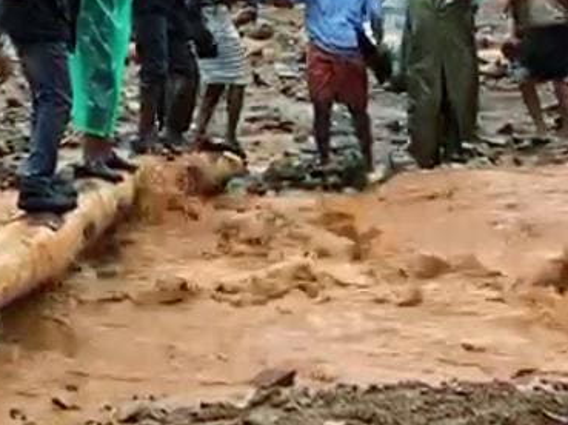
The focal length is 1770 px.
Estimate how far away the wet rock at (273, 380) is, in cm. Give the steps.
Endpoints: (250, 382), (297, 374)
Real size ≈ 15.7 cm
Apparent size = √((297 − 250)² + (382 − 374)²) = 48 px
Distance from the camera = focal length × real size / apparent size = 1770 × 15.7 / 48 = 578.9 cm
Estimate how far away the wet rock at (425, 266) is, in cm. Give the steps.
Endpoints: (406, 266), (451, 266)
Real size ≈ 20.2 cm
Apparent size = 451 − 406 = 45 px
Distance from the camera = focal length × real size / apparent size = 1770 × 20.2 / 45 = 794.5 cm
